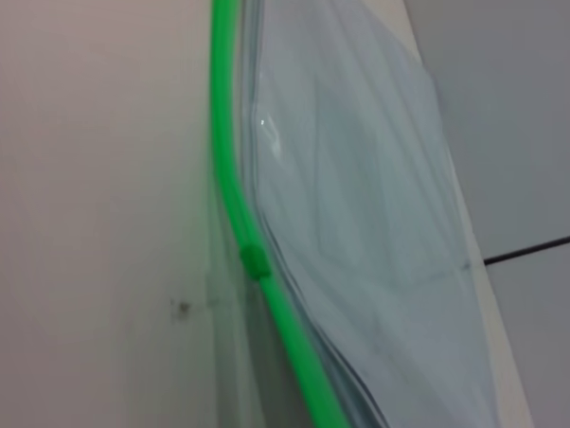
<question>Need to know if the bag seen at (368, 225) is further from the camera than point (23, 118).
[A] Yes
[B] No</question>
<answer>A</answer>
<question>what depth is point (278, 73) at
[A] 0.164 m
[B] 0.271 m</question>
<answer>B</answer>
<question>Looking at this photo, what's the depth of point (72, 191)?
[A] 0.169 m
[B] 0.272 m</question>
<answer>A</answer>
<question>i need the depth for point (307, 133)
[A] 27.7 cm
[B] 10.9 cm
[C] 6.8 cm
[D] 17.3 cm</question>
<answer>A</answer>
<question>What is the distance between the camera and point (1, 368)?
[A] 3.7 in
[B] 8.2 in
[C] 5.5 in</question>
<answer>C</answer>
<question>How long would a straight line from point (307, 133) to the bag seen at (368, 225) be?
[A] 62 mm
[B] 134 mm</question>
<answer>A</answer>
